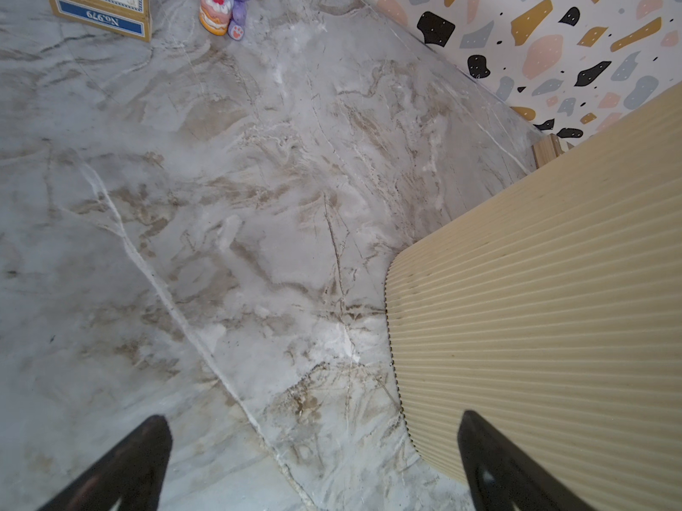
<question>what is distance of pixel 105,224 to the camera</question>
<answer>6.7 in from the camera.</answer>
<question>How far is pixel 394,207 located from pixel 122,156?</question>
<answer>It's about 9.5 in.</answer>
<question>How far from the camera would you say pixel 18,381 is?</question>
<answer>Maybe 5.2 in.</answer>
